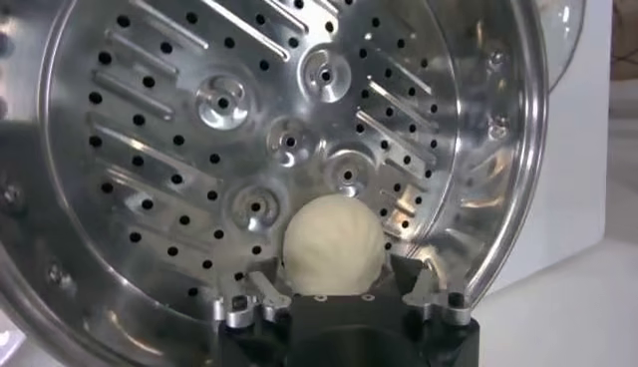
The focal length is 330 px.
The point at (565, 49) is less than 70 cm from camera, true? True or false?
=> true
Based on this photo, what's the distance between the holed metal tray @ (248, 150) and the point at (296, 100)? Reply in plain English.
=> Around 4.7 cm.
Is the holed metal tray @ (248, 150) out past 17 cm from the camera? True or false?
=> true
